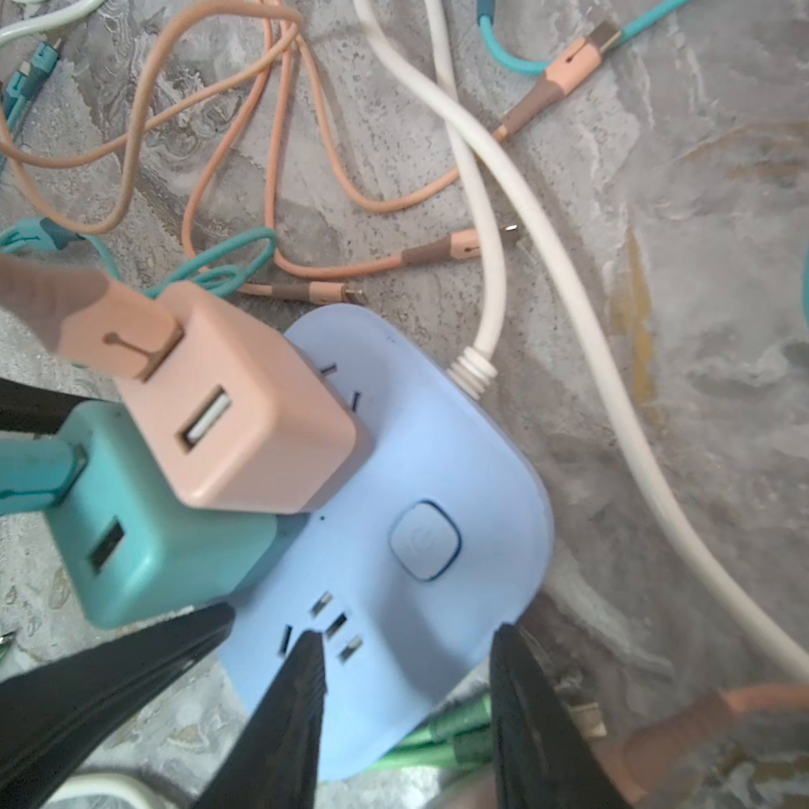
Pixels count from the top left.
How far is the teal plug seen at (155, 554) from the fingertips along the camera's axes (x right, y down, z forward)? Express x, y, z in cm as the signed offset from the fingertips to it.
(-4.4, -2.3, -0.9)
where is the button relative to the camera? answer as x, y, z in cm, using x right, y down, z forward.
(0.7, 3.2, 10.8)
